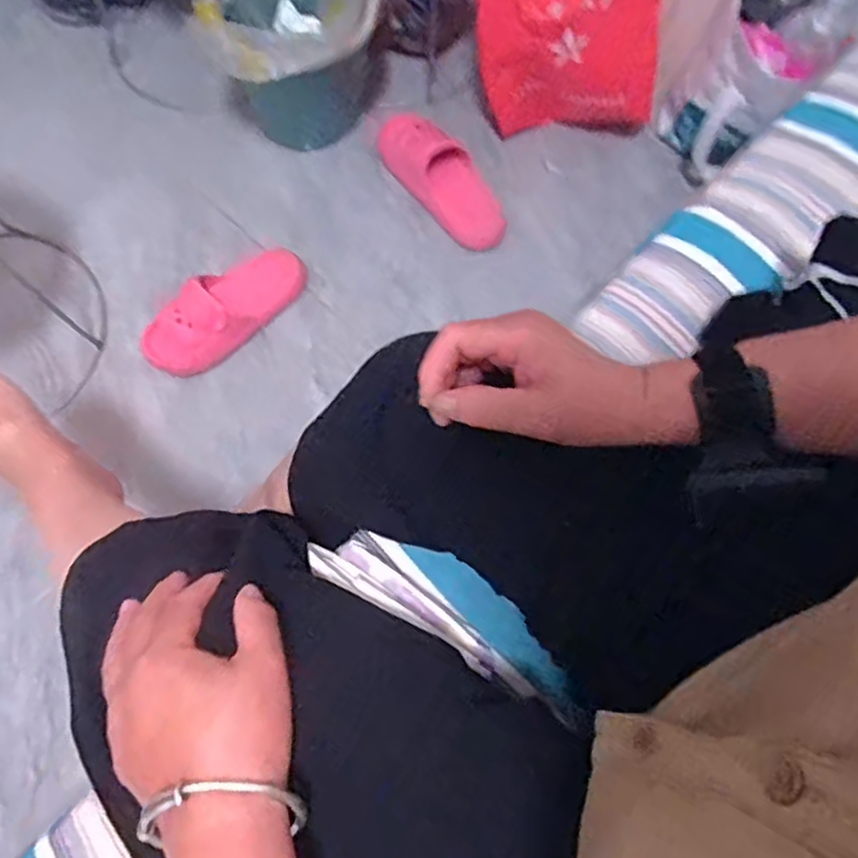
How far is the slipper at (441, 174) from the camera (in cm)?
108.6
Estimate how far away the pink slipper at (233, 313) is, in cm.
105.7
